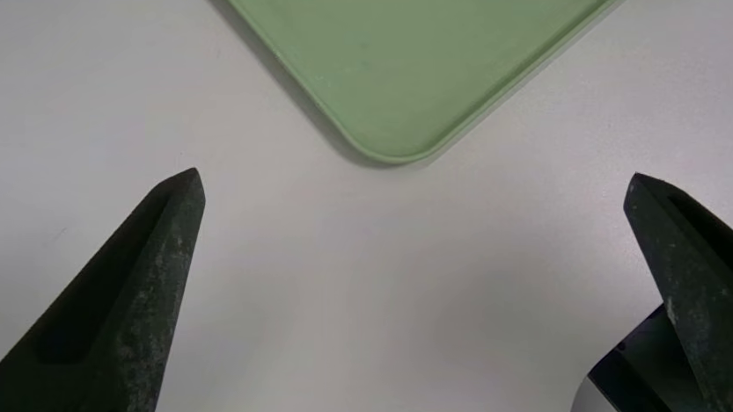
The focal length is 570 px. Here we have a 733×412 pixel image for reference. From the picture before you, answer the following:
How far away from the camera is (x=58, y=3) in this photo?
0.312 meters

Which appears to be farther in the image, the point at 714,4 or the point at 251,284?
the point at 714,4

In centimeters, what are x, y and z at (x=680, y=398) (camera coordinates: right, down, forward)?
(22.6, 13.8, 40.1)

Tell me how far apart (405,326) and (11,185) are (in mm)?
222

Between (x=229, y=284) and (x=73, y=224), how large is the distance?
0.088 m

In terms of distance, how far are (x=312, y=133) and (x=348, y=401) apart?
143 millimetres

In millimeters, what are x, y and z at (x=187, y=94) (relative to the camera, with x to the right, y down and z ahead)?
(-97, -61, 309)

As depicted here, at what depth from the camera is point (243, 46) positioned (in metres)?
0.313

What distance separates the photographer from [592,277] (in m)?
0.306

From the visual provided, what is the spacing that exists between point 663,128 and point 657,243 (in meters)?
0.235

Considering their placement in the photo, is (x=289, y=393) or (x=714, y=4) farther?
(x=714, y=4)

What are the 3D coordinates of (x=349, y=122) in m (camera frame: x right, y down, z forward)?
(-0.009, -0.045, 0.308)

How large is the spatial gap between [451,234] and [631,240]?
0.099m

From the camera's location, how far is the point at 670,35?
1.059 ft

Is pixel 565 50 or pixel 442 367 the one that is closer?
pixel 442 367

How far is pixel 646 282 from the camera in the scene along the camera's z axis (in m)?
0.306

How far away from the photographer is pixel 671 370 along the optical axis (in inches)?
15.84

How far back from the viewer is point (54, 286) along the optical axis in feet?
0.968

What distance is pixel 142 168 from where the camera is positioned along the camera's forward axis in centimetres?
30.3

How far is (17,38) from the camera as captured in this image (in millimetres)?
309

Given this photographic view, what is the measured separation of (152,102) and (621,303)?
276 mm
